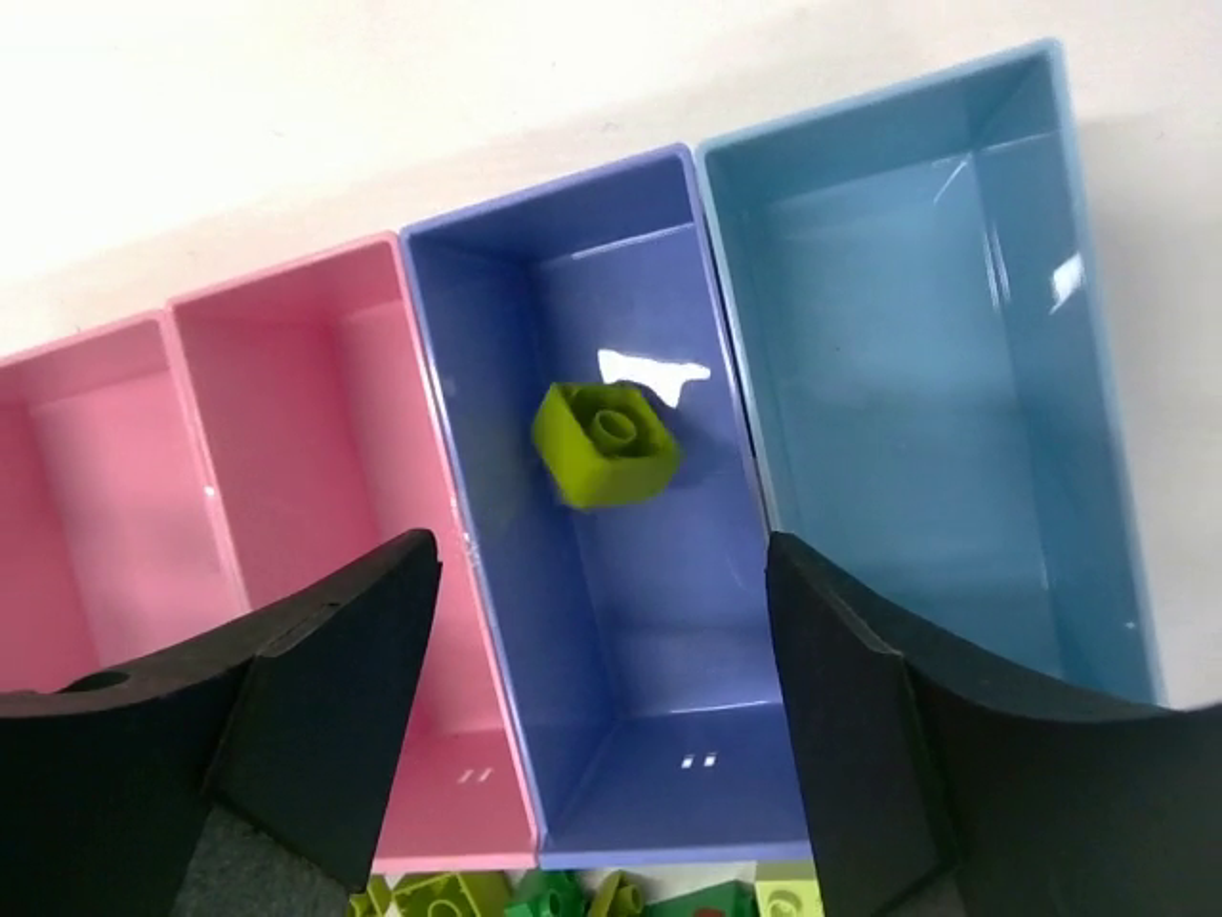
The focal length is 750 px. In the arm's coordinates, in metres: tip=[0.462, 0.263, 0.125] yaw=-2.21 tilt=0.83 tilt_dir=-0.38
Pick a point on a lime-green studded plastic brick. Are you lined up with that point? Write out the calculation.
Lime-green studded plastic brick: pixel (608, 453)
Going straight down, the gripper lands at: (693, 489)
Offset right in the picture ≈ -0.017 m
Offset up in the picture ≈ 0.015 m
Picture right, in the arm's axes = (cos(yaw), sin(yaw)) = (cos(-2.21), sin(-2.21)) = (-0.597, -0.803)
Picture up, in the arm's axes = (-sin(yaw), cos(yaw)) = (0.803, -0.597)
Move = offset right * picture right + offset up * picture up = -0.017 * (-0.597, -0.803) + 0.015 * (0.803, -0.597) = (0.022, 0.005) m
New position = tip + move = (0.462, 0.263) + (0.022, 0.005) = (0.484, 0.268) m
Distance to move = sqrt(0.022^2 + 0.005^2) = 0.023 m
Lined up (within 0.02 m)? 0.023 >= 0.02, so no
